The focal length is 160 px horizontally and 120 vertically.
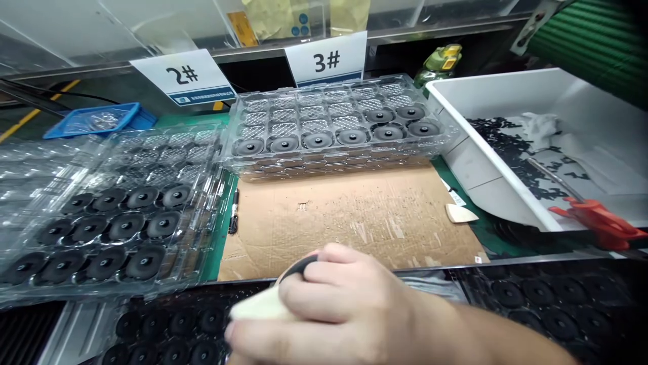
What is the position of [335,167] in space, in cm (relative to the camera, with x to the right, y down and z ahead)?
(3.4, -4.7, 38.1)

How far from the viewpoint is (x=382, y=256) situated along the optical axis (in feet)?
0.981

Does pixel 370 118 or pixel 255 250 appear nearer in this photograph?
pixel 255 250

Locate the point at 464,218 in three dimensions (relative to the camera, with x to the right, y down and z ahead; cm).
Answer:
(28.5, 9.5, 31.1)

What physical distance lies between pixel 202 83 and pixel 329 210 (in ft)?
2.015

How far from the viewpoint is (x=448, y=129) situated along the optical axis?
31.2cm

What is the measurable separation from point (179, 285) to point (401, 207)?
0.434m

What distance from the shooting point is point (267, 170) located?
0.368 m

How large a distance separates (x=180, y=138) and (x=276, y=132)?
11.13 inches

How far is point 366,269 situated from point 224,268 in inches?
12.91

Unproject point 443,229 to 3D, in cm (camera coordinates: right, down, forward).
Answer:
(24.5, 12.7, 31.5)

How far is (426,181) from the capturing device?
372 millimetres

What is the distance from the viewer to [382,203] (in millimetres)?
350

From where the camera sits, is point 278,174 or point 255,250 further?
point 278,174

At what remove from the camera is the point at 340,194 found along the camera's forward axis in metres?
0.369

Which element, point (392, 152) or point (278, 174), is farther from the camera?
point (278, 174)

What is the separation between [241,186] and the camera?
1.337ft

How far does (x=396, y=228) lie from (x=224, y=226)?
0.378m

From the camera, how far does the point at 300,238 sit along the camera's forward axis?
32.6cm

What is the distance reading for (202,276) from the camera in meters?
0.292

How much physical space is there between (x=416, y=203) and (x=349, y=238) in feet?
0.581
